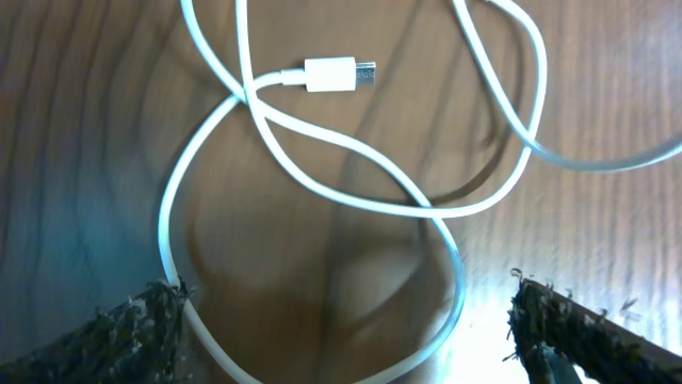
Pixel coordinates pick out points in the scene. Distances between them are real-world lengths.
The distance from pixel 169,214 to pixel 464,305 is 103 mm.
From the lens, pixel 169,214 is about 111 mm away.
The estimated depth of pixel 648,121 from the camera is 137 mm.
The camera sees pixel 28,125 at a depth of 110 mm.
A string stretched from pixel 241,323 to pixel 648,121 would measure 173 mm.
Measured point to point, pixel 176,20 and pixel 28,125 are 59 mm apart.
The distance between the lens and pixel 464,305 is 118 mm.
